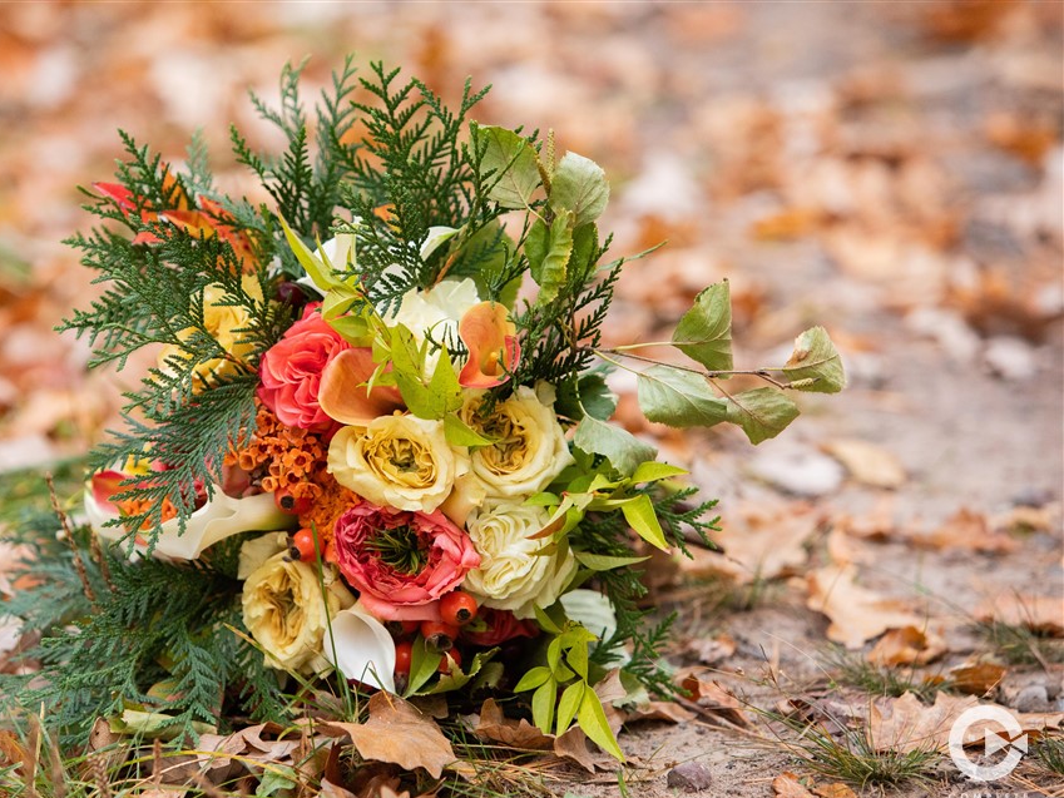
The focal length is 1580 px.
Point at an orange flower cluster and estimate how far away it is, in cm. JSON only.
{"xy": [295, 471], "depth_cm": 76.5}
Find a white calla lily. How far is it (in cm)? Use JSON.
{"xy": [198, 523], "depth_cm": 77.0}
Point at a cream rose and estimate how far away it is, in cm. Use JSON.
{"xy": [396, 462], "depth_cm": 74.8}
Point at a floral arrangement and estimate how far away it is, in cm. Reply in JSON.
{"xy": [385, 427], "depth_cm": 74.6}
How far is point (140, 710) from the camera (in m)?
0.784
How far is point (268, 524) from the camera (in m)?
0.793
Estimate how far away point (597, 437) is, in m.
0.754
